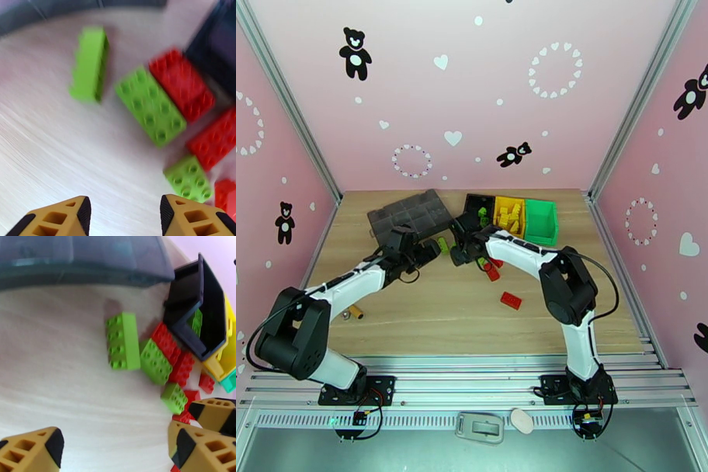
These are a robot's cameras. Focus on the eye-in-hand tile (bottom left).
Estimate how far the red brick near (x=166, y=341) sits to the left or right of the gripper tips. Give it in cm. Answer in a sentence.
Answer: To line the gripper up with the red brick near (x=166, y=341), it needs to move 7.0cm right.
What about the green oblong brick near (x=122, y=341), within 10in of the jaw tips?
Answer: yep
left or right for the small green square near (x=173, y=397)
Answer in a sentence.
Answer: To center on the small green square near (x=173, y=397), the arm must translate right.
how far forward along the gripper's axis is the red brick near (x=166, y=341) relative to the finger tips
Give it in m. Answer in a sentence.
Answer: Along the tool axis, the red brick near (x=166, y=341) sits beyond the tool tip by 0.161m.
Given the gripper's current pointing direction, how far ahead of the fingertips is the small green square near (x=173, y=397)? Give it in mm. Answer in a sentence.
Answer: The approach-axis offset between the TCP and the small green square near (x=173, y=397) is 125mm.
